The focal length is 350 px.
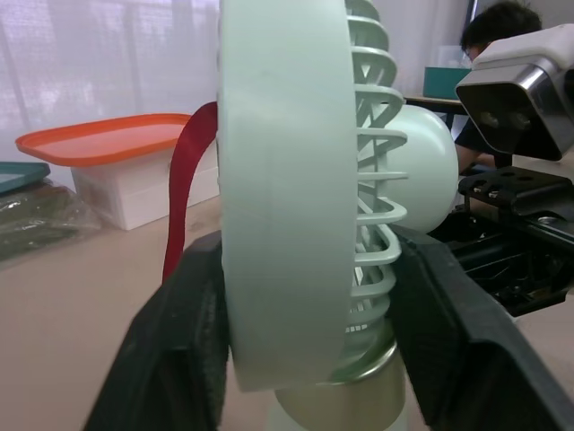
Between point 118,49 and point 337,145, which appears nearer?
point 337,145

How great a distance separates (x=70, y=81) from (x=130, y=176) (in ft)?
1.191

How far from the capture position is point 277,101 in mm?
64

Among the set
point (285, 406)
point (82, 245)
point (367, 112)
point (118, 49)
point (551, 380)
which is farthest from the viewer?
point (118, 49)

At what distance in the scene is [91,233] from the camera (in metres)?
0.426

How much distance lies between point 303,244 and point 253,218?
0.010 m

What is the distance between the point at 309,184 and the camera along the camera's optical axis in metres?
0.063

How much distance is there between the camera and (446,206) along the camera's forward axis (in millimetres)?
132

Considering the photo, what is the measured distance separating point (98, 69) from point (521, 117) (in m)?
0.758

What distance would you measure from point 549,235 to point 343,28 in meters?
0.107

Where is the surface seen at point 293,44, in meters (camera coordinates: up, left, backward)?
(0.032, -0.001, -0.067)

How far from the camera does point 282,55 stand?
6.6cm

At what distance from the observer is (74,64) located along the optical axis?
2.114ft

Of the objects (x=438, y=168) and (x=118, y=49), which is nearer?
(x=438, y=168)

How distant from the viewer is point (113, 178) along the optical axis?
0.410 meters

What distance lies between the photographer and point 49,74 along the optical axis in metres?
0.615

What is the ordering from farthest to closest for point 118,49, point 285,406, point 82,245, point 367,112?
point 118,49 → point 82,245 → point 285,406 → point 367,112

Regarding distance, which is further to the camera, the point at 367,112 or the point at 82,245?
the point at 82,245

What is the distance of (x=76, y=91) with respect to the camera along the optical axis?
65.7cm

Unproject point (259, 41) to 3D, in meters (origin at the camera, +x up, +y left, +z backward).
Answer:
(0.032, 0.006, -0.066)

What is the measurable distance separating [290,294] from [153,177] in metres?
0.425

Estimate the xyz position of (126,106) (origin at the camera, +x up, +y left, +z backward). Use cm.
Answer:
(22.8, 34.5, -74.1)

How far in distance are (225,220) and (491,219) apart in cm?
12.5
